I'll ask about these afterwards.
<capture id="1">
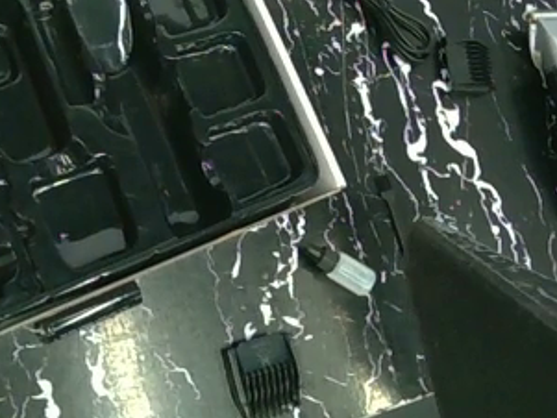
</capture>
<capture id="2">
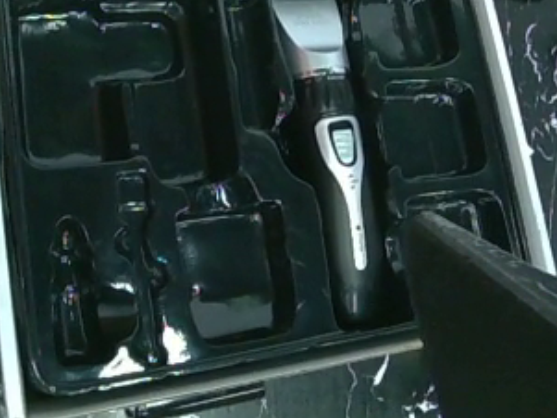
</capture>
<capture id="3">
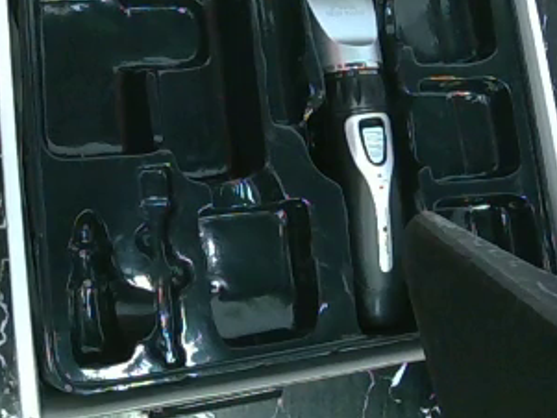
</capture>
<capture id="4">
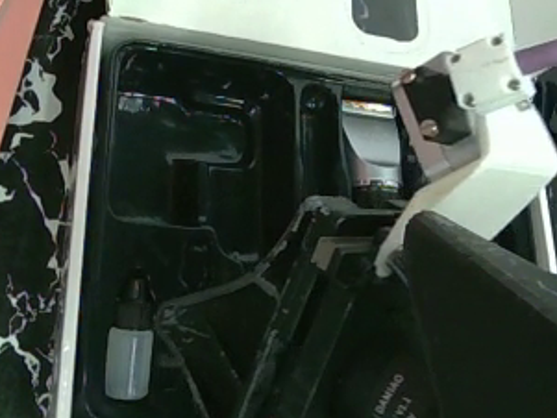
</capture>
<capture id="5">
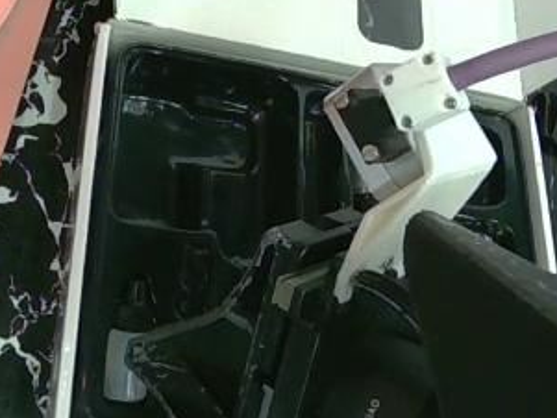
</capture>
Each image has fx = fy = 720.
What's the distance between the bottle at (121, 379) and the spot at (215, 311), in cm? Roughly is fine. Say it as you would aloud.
Nine centimetres
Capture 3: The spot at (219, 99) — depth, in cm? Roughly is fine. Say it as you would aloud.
Thirty-five centimetres
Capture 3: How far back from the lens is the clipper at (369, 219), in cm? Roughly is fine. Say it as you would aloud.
Thirty-five centimetres
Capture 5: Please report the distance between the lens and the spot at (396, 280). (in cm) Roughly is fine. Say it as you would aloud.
Twenty-five centimetres
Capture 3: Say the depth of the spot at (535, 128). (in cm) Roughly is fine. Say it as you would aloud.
Thirty-eight centimetres
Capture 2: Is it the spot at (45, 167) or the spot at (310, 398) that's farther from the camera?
The spot at (310, 398)
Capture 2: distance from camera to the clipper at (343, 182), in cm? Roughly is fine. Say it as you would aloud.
Thirty-six centimetres
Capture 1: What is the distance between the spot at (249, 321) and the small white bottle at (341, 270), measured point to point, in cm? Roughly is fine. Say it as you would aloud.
Eight centimetres
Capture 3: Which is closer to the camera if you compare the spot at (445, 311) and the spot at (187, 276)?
The spot at (445, 311)
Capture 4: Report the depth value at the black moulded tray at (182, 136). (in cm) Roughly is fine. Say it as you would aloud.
Forty-two centimetres
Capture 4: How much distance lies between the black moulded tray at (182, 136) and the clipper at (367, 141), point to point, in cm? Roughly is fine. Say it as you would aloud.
Eleven centimetres
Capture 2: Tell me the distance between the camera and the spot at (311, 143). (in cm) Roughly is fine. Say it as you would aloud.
Thirty-six centimetres
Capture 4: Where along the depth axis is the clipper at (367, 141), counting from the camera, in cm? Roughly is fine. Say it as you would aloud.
Forty-two centimetres
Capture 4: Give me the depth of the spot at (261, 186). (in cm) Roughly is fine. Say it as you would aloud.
Forty-one centimetres
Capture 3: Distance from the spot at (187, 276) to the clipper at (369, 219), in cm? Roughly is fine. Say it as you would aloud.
Nine centimetres
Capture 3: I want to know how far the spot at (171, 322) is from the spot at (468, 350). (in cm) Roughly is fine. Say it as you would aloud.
Twenty centimetres
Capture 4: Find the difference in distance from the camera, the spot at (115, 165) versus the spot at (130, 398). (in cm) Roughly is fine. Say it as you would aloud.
Seven centimetres
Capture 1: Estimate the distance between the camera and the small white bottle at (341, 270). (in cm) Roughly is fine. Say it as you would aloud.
Fifty-three centimetres
